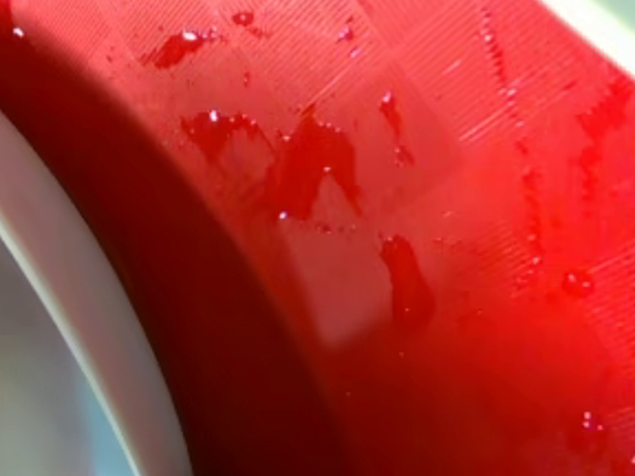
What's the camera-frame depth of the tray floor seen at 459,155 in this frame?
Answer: Roughly 6.8 cm.
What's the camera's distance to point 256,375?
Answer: Approximately 8.6 cm.
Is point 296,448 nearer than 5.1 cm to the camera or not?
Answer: no
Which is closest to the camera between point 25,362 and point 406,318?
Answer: Pretty sure it's point 406,318.
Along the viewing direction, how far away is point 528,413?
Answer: I'd say 7.1 cm.
